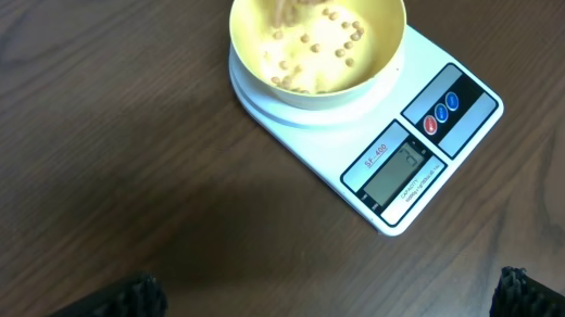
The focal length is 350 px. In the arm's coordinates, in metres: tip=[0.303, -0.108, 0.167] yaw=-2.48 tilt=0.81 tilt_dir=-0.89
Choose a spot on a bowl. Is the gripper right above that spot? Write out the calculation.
Bowl: at (336, 81)
Going straight down, the gripper lands at: (333, 298)
Offset right in the image: about 0.002 m
Offset up in the image: about 0.153 m
Image right, in the arm's axes = (cos(yaw), sin(yaw)) = (cos(-2.48), sin(-2.48)) = (-0.789, -0.614)
Image up, in the arm's axes = (-sin(yaw), cos(yaw)) = (0.614, -0.789)
Move = offset right * image right + offset up * image up = 0.002 * (-0.789, -0.614) + 0.153 * (0.614, -0.789) = (0.092, -0.122) m
Target = tip + move = (0.303, -0.108) + (0.092, -0.122) = (0.395, -0.230) m
Length of the move = sqrt(0.092^2 + (-0.122)^2) = 0.153 m
Lined up (within 0.02 m)? 0.153 >= 0.02, so no
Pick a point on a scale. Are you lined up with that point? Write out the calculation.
Scale: at (385, 146)
Going straight down, the gripper lands at: (333, 298)
Offset right in the image: about 0.040 m
Offset up in the image: about 0.111 m
Image right, in the arm's axes = (cos(yaw), sin(yaw)) = (cos(-2.48), sin(-2.48)) = (-0.789, -0.614)
Image up, in the arm's axes = (-sin(yaw), cos(yaw)) = (0.614, -0.789)
Move = offset right * image right + offset up * image up = 0.040 * (-0.789, -0.614) + 0.111 * (0.614, -0.789) = (0.037, -0.112) m
Target = tip + move = (0.303, -0.108) + (0.037, -0.112) = (0.340, -0.220) m
Length of the move = sqrt(0.037^2 + (-0.112)^2) = 0.118 m
Lined up (within 0.02 m)? 0.118 >= 0.02, so no
